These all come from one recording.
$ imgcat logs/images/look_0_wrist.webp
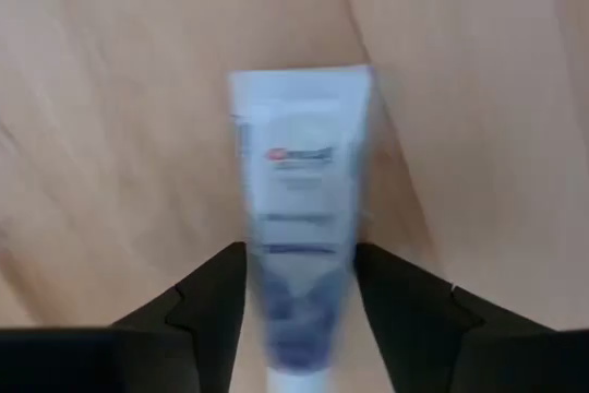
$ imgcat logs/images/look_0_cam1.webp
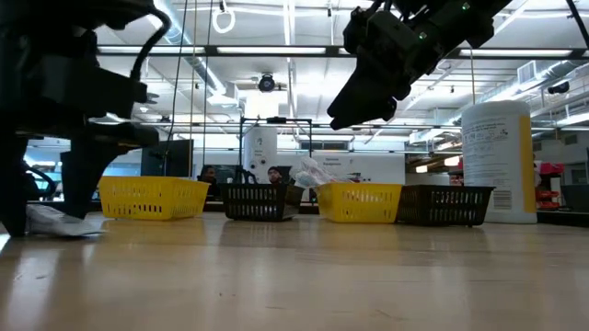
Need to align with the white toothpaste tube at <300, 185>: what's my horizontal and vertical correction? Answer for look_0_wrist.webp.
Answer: 3 mm left; 27 mm up
